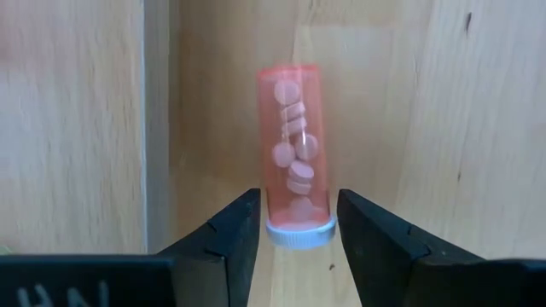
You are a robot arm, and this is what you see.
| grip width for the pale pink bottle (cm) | 2.5 |
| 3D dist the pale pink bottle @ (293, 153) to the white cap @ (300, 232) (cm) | 3.0 |
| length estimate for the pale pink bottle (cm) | 6.9 |
